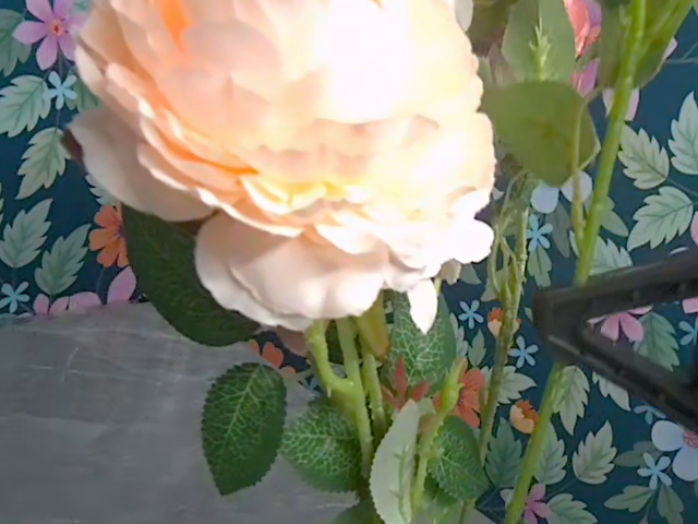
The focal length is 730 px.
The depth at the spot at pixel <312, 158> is 5.5 inches.
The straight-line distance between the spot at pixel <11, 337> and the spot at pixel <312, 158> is 28.8 inches.
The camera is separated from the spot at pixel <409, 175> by 5.6 inches.
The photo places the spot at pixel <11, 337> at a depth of 31.5 inches.
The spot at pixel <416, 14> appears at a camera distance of 5.9 inches.
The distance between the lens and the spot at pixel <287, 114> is 5.4 inches.
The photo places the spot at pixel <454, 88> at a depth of 5.9 inches.
